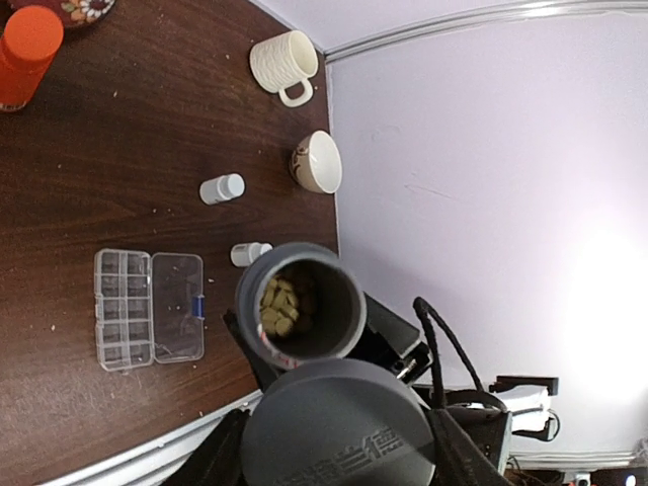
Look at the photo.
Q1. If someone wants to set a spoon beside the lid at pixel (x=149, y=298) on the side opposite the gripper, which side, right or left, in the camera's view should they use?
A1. Left

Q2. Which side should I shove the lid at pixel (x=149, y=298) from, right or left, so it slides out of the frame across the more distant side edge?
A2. Left

